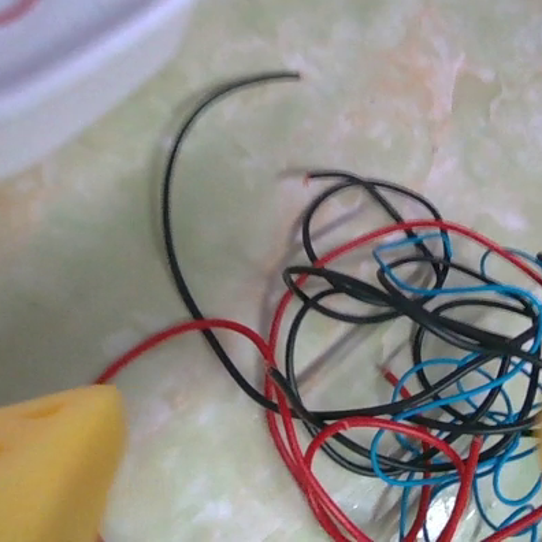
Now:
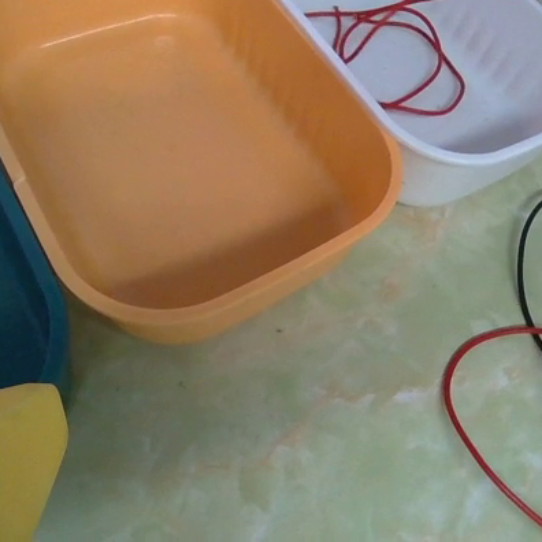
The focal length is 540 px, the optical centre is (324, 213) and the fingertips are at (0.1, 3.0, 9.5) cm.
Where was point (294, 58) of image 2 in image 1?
out of view
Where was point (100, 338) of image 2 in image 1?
out of view
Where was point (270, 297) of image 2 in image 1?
out of view
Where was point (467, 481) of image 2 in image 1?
out of view
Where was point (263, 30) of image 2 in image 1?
out of view
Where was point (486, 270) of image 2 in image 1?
[120, 250]
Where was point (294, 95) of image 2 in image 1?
out of view
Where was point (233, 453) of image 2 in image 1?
out of view
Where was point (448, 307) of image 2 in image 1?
[61, 331]
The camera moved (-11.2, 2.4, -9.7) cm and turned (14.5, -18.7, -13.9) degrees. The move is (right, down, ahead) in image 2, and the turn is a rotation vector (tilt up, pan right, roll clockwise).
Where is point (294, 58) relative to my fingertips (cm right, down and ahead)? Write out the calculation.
Match in image 1: out of view, so can't triangulate
Estimated depth ≈ 30.4 cm
Right of the camera = (x − centre x) × depth / focal length = (294 − 324) × 30.4 / 540 = -1.7 cm
Down from the camera = (y − centre y) × depth / focal length = (58 − 213) × 30.4 / 540 = -8.7 cm
Offset = (right, down, depth) − fingertips = (-1.7, -8.7, 30.4) − (0.1, 3.0, 9.5) = (-1.8, -11.7, 20.9) cm
Between the fingers? no
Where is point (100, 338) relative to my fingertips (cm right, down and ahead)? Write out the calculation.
Match in image 1: out of view, so can't triangulate
Estimated depth ≈ 25.6 cm
Right of the camera = (x − centre x) × depth / focal length = (100 − 324) × 25.6 / 540 = -10.6 cm
Down from the camera = (y − centre y) × depth / focal length = (338 − 213) × 25.6 / 540 = 5.9 cm
Offset = (right, down, depth) − fingertips = (-10.6, 5.9, 25.6) − (0.1, 3.0, 9.5) = (-10.7, 2.9, 16.1) cm
Between the fingers? no
